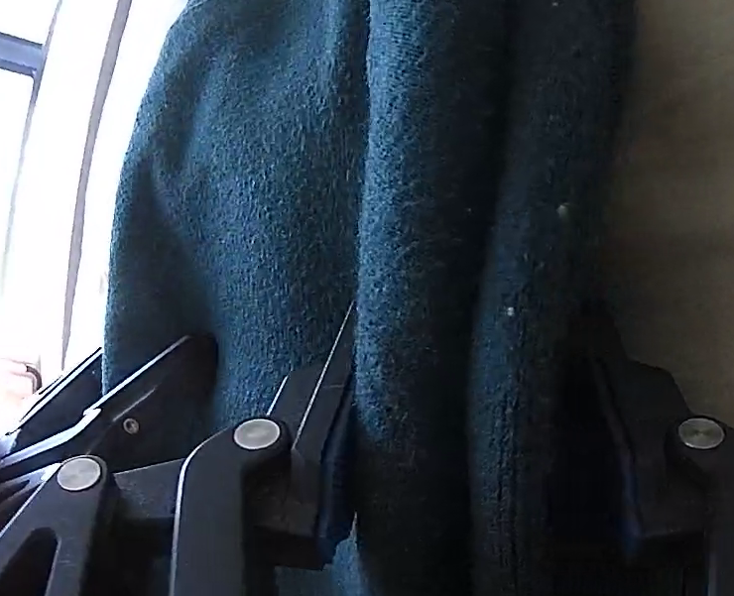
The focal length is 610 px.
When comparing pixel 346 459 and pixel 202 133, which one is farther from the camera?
pixel 202 133

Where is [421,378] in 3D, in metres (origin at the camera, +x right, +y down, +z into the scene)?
(0.008, 0.012, 0.092)

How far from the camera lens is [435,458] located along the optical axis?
0.091 meters

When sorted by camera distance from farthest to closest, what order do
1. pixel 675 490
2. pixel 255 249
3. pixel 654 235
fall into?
pixel 255 249 > pixel 654 235 > pixel 675 490

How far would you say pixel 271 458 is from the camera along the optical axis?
0.274ft

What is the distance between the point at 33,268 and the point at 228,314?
2.455 metres

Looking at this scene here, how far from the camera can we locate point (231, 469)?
0.080m

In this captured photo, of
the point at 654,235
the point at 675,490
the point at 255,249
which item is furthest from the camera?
the point at 255,249

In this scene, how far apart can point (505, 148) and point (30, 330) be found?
2626mm

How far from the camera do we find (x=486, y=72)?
9.2 cm

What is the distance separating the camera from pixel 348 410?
0.320 ft

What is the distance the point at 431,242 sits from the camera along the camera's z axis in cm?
9.3

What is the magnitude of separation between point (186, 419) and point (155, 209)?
79 mm

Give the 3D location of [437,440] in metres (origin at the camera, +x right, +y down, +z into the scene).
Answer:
(0.010, 0.022, 0.091)

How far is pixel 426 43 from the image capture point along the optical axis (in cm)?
9.4

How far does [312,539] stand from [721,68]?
10.7 cm

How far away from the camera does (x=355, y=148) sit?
149 millimetres

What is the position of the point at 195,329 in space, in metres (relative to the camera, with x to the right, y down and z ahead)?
(-0.061, 0.013, 0.215)

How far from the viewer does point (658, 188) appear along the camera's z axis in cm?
11.0

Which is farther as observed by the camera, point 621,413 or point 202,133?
point 202,133

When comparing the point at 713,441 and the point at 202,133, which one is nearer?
the point at 713,441

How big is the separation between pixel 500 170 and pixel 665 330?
0.048m

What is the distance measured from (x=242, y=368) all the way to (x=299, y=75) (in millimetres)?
89
